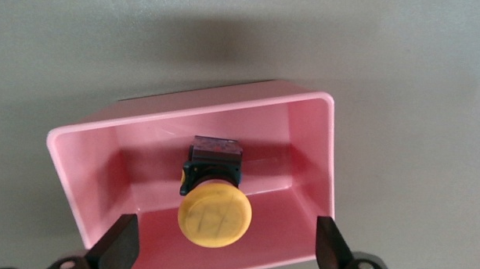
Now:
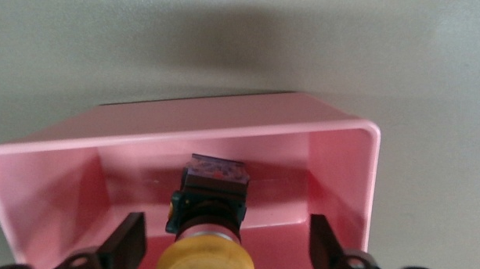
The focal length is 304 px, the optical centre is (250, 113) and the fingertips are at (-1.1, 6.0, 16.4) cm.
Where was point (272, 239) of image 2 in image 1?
[265, 203]
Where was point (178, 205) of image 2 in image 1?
[189, 172]
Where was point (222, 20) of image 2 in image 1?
[213, 26]
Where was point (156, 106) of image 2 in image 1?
[164, 97]
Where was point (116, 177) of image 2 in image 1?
[134, 159]
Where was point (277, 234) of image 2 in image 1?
[269, 199]
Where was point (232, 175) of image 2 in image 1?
[229, 149]
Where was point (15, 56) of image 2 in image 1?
[47, 65]
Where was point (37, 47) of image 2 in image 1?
[66, 57]
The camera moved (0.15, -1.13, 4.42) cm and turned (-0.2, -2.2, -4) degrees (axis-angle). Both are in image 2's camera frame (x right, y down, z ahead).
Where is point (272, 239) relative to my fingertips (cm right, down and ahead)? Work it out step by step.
Match in image 1: (265, 203)
Lens distortion: small
Corrected for the turn = (265, 203) rotated by (0.2, 2.2, 4) degrees = (270, 203)
Disparity in y = 203 - 239 = -36 px
Pixels from centre = 203 - 113 = 90 px
Depth = (focal length * move down - pixels from centre * move ahead) / disparity = (304 * (-1.13) - 90 * 4.42) / (-36) = (-343.52 - 397.8) / (-36) = -741.32 / (-36) = 20.6 cm
Right of the camera = (x - centre x) * depth / focal length = (272 - 250) * 20.6 / 304 = 1.5 cm
Down from the camera = (y - centre y) * depth / focal length = (239 - 113) * 20.6 / 304 = 8.5 cm
Offset = (right, down, depth) - fingertips = (1.5, 8.5, 20.6) - (-1.1, 6.0, 16.4) = (2.6, 2.5, 4.2) cm
Between the fingers? no
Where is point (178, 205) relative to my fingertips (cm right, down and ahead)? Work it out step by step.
Match in image 1: (189, 172)
Lens distortion: small
Corrected for the turn = (189, 172) rotated by (0.2, 2.2, 4) degrees = (197, 167)
Disparity in y = 167 - 205 = -38 px
Pixels from centre = 167 - 113 = 54 px
Depth = (focal length * move down - pixels from centre * move ahead) / disparity = (304 * (-1.13) - 54 * 4.42) / (-38) = (-343.52 - 238.68) / (-38) = -582.2 / (-38) = 15.3 cm
Right of the camera = (x - centre x) * depth / focal length = (178 - 250) * 15.3 / 304 = -3.6 cm
Down from the camera = (y - centre y) * depth / focal length = (205 - 113) * 15.3 / 304 = 4.6 cm
Offset = (right, down, depth) - fingertips = (-3.6, 4.6, 15.3) - (-1.1, 6.0, 16.4) = (-2.5, -1.4, -1.1) cm
Between the fingers? maybe
